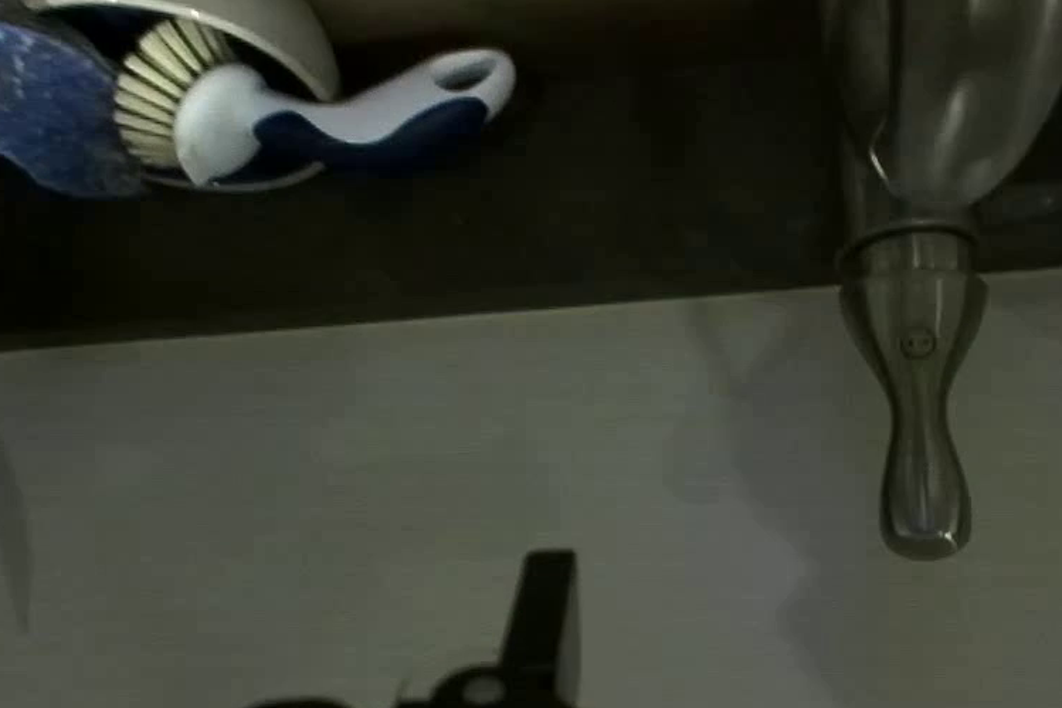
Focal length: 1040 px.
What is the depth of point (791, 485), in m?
0.456
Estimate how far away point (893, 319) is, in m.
0.333
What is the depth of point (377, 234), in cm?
48.8
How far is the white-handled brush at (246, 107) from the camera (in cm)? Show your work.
Real size ≈ 13.9 cm
Endpoints: (115, 95), (479, 130)
Apparent size = √((479 - 115)² + (130 - 95)²) = 366 px
Distance from the camera = focal length × real size / apparent size = 1040 × 13.9 / 366 = 39.5 cm
